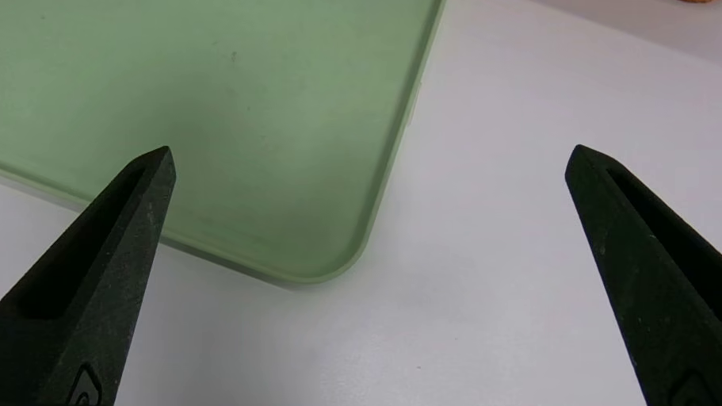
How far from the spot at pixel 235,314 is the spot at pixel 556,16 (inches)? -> approximately 10.8 inches
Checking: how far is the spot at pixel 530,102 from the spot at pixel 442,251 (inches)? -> approximately 4.4 inches
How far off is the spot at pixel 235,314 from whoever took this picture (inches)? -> approximately 10.4 inches
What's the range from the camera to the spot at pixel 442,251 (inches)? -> approximately 11.4 inches
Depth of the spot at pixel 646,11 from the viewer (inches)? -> approximately 13.8 inches
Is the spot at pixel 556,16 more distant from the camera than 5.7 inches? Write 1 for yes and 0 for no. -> 1
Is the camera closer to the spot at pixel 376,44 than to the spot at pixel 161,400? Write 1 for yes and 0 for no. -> 0
